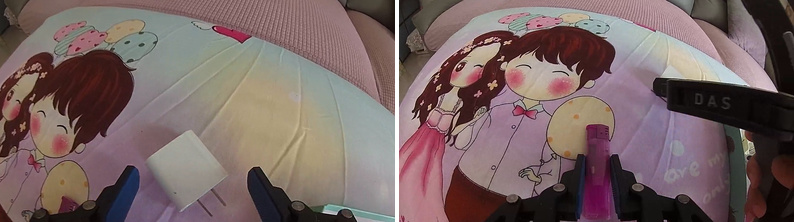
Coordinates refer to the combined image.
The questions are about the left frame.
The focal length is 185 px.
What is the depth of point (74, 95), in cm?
17.3
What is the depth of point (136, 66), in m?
0.188
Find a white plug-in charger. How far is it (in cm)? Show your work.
Pixel: (185, 165)
Edge pixels: (167, 195), (216, 159)
Span in pixels = √((216 - 167)² + (195 - 159)²) = 61 px
Real span ≈ 4.0 cm
Depth = focal length · real span / span in pixels = 185 · 4.0 / 61 = 12.1 cm
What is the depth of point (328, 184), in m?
0.122
